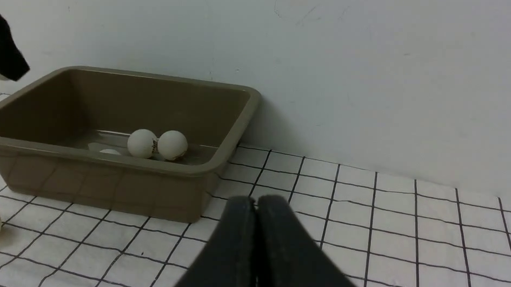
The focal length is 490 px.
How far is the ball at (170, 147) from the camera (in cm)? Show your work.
Actual size ≈ 3.9 cm
Endpoints: (162, 156), (183, 134)
Size in the image = sqrt((183 - 162)^2 + (156 - 134)^2) = 30 px
Depth = focal length * actual size / size in the image = 490 * 3.9 / 30 = 63.7 cm
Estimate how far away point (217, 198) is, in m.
0.592
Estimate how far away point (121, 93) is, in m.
0.706
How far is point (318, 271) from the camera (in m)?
0.081
